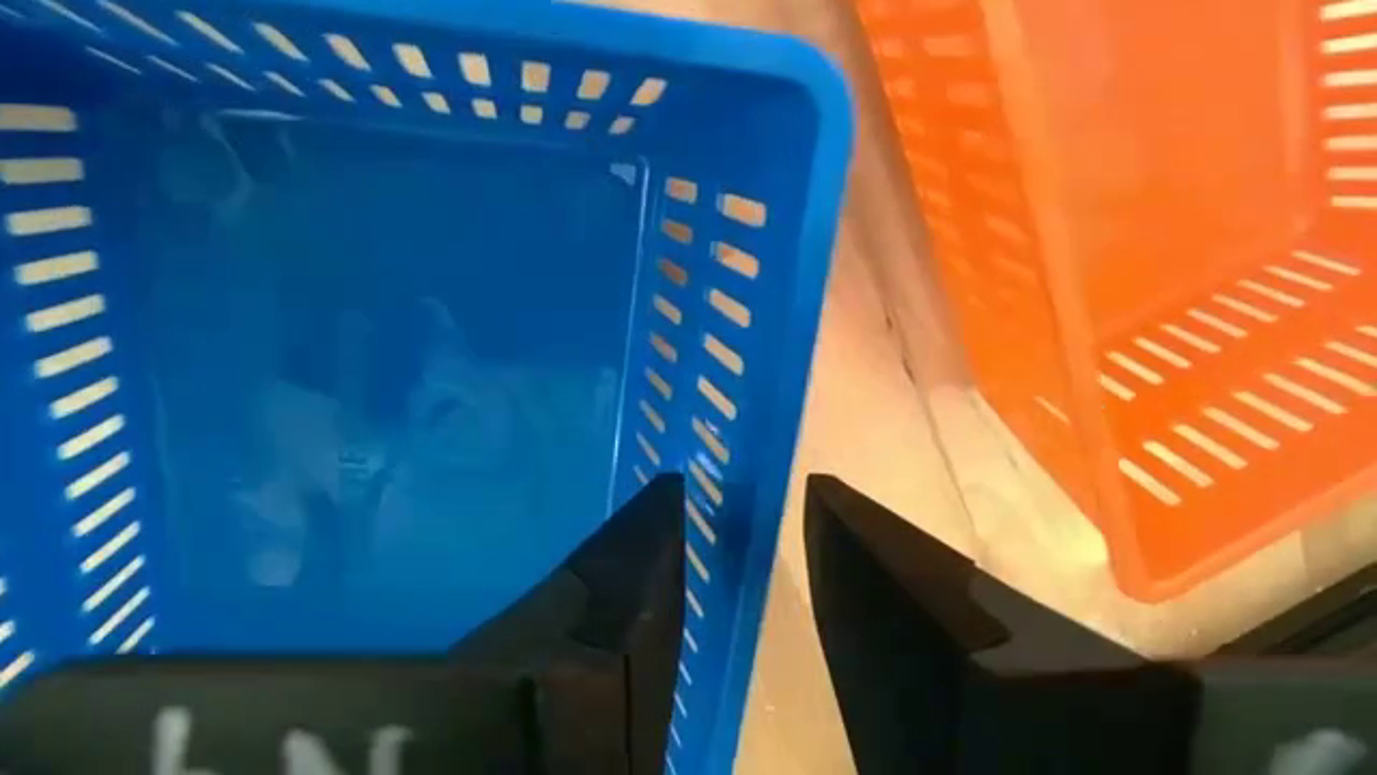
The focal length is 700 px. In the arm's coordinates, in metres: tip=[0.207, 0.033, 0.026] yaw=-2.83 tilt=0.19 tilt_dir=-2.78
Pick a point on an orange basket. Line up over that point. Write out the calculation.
Orange basket: pixel (1141, 136)
Spot straight below the gripper: (755, 508)
Error right in the image ~ 0.097 m
Error up in the image ~ 0.056 m
Image right, in the arm's axes = (cos(yaw), sin(yaw)) = (cos(-2.83), sin(-2.83)) = (-0.952, -0.307)
Image up, in the arm's axes = (-sin(yaw), cos(yaw)) = (0.307, -0.952)
Move = error right * image right + error up * image up = 0.097 * (-0.952, -0.307) + 0.056 * (0.307, -0.952) = (-0.075, -0.083) m
Goal = tip + move = (0.207, 0.033) + (-0.075, -0.083) = (0.132, -0.050) m
Length of the move = sqrt((-0.075)**2 + (-0.083)**2) = 0.112 m
Already lined up (within 0.02 m)? 0.112 >= 0.02, so no
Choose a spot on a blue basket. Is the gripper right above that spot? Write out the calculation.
Blue basket: pixel (418, 235)
Spot straight below the gripper: (755, 508)
Error right in the image ~ -0.052 m
Error up in the image ~ 0.038 m
Image right, in the arm's axes = (cos(yaw), sin(yaw)) = (cos(-2.83), sin(-2.83)) = (-0.952, -0.307)
Image up, in the arm's axes = (-sin(yaw), cos(yaw)) = (0.307, -0.952)
Move = error right * image right + error up * image up = -0.052 * (-0.952, -0.307) + 0.038 * (0.307, -0.952) = (0.061, -0.020) m
Goal = tip + move = (0.207, 0.033) + (0.061, -0.020) = (0.268, 0.013) m
Length of the move = sqrt(0.061**2 + (-0.020)**2) = 0.064 m
Lined up (within 0.02 m)? 0.064 >= 0.02, so no
